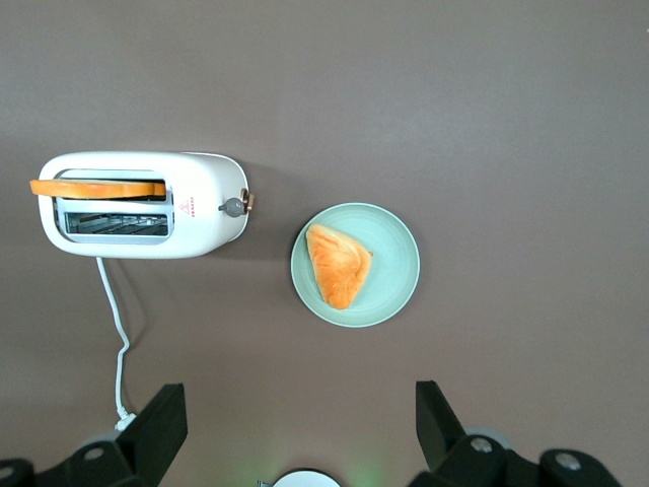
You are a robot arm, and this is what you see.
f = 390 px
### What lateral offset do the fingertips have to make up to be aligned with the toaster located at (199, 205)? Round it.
Left: 15 centimeters

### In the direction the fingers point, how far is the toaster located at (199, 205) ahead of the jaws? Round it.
Approx. 32 centimeters

